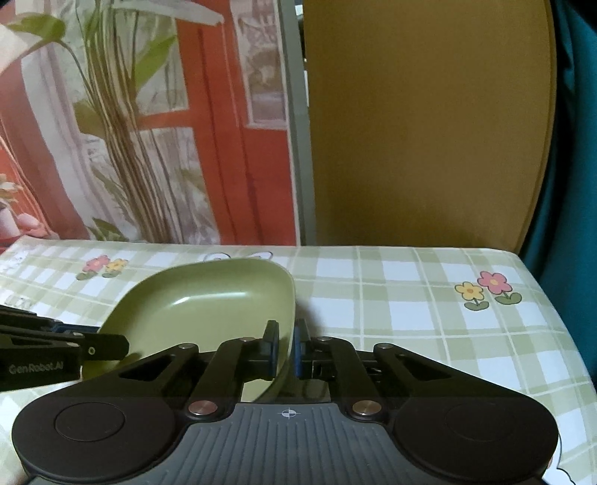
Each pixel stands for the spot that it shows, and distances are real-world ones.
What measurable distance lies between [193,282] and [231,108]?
0.596ft

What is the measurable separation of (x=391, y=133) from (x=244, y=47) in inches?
6.79

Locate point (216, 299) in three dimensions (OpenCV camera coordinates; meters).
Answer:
(-0.052, 0.029, 0.206)

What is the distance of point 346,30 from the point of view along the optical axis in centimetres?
19.9

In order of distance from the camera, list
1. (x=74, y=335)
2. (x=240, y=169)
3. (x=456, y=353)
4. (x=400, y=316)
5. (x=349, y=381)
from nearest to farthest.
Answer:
(x=349, y=381) → (x=74, y=335) → (x=456, y=353) → (x=400, y=316) → (x=240, y=169)

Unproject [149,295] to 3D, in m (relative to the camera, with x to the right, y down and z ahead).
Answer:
(-0.108, 0.028, 0.202)

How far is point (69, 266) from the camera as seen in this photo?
31.2cm

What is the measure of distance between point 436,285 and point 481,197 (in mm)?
132

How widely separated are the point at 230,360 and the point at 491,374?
0.620ft

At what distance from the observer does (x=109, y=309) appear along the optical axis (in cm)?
24.2

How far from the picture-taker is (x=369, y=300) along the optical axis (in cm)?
23.0

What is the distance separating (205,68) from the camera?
0.230 meters

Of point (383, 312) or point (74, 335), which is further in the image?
point (383, 312)

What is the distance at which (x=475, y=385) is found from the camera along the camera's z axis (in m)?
0.056

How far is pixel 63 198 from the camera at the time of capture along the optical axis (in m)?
0.371

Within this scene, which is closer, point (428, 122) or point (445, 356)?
point (445, 356)

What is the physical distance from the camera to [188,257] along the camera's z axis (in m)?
0.309

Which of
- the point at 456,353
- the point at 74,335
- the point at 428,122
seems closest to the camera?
the point at 74,335

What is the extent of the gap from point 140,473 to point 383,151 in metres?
0.308

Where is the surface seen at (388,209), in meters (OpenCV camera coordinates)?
(0.119, -0.059, 0.304)

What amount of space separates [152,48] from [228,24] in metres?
0.091

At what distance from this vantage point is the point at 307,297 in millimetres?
240
